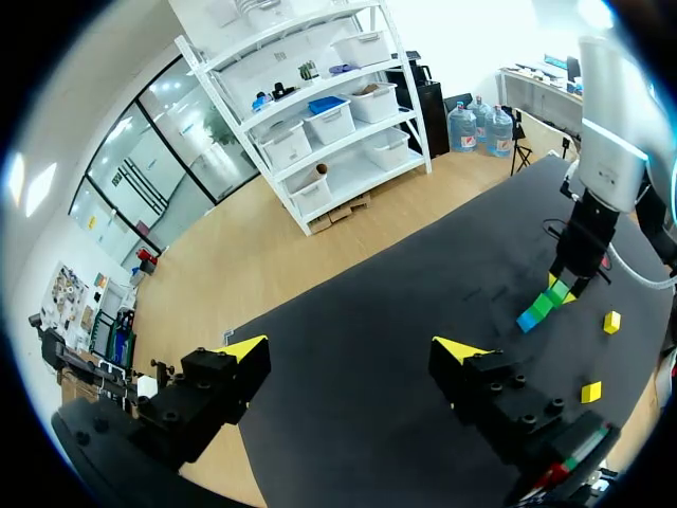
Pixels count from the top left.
Q: Give the depth of the spot at (218,118) relative to the camera. A rough figure will do. Answer in a sentence.
A: It's 1966 mm away.
Q: In the actual world, the spot at (371,236) is how far from the spot at (314,367)? A rough figure will do. Tell me briefly.
A: Straight line: 1173 mm.
Q: which one closer to camera, the spot at (164,251) or the spot at (371,236)? Tell me briefly.
A: The spot at (371,236).
Q: For this image, determine the depth of the spot at (314,367). A rough figure will do. Answer in a sentence.
A: It's about 368 mm away.
Q: Is the spot at (332,442) farther from the camera than the spot at (275,135)?
A: nope
Q: depth of the spot at (477,369)
A rough figure will do. Answer in a sentence.
A: It's 61 mm away.
